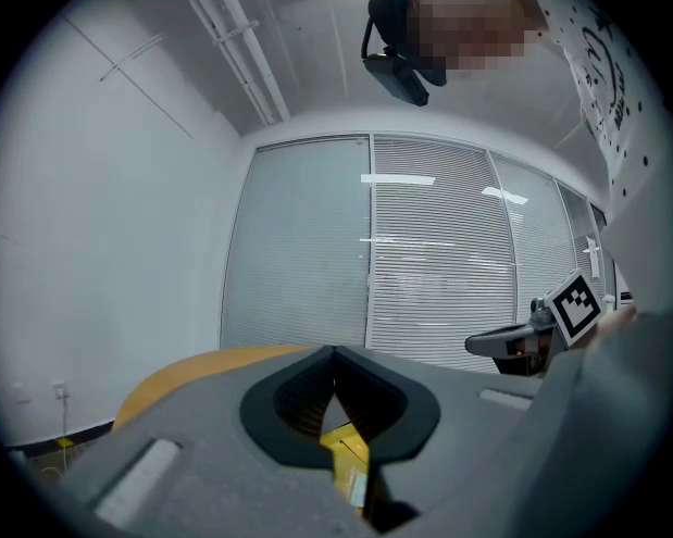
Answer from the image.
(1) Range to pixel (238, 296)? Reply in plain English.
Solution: Looks like 1142 millimeters.
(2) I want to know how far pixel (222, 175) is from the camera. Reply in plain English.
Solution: 1303 millimeters.
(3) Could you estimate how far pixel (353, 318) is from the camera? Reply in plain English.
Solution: I'd say 1001 millimeters.
